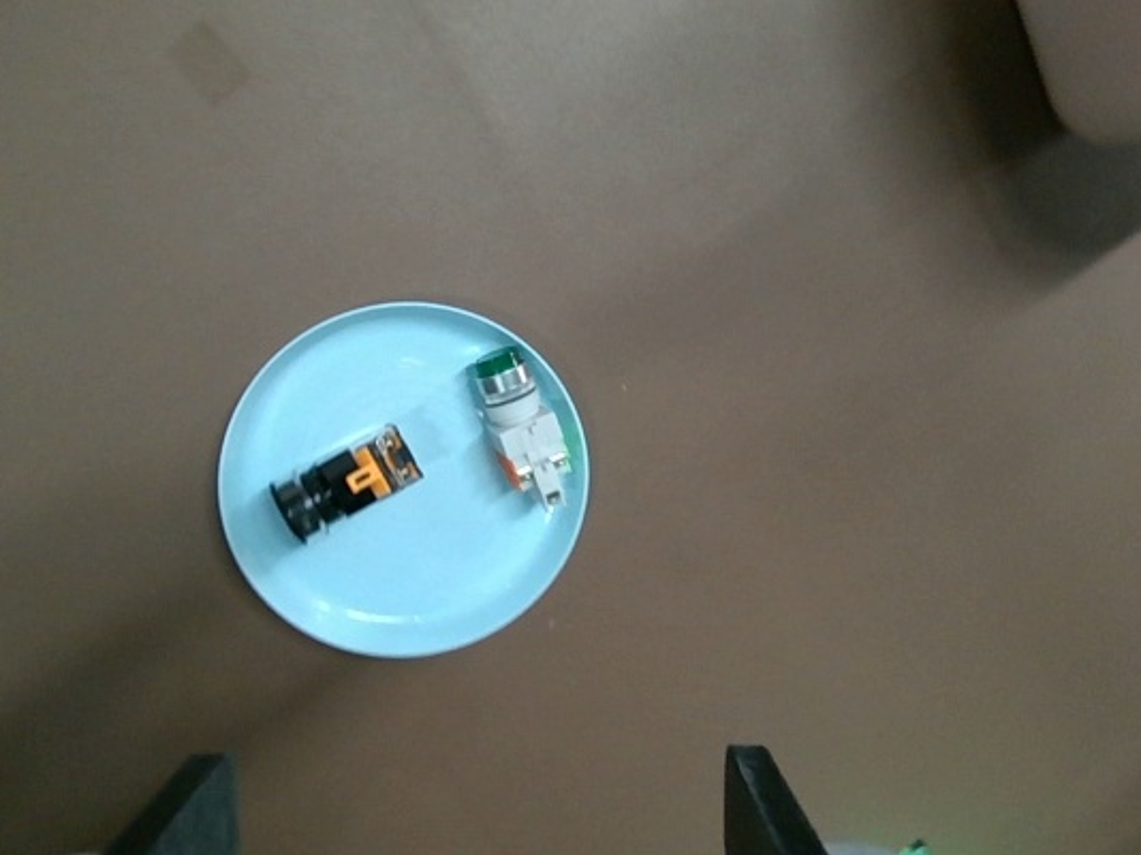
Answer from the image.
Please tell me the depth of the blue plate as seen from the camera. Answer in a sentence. The picture puts the blue plate at a depth of 0.447 meters.
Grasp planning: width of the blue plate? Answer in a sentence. The blue plate is roughly 0.186 meters across.
